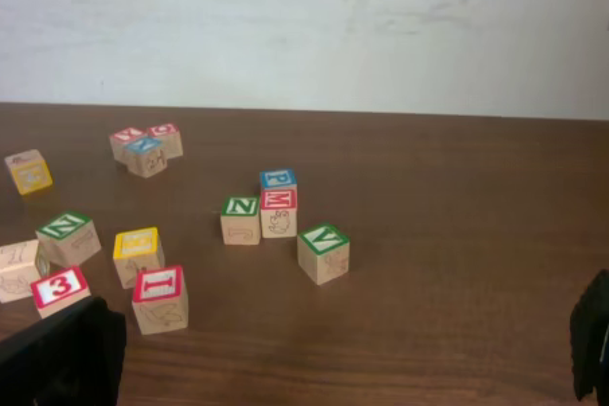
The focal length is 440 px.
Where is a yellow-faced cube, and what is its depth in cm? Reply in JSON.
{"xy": [139, 257], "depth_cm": 31.7}
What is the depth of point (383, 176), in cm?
47.0
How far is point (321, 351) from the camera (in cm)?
28.2
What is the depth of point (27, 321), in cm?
29.9
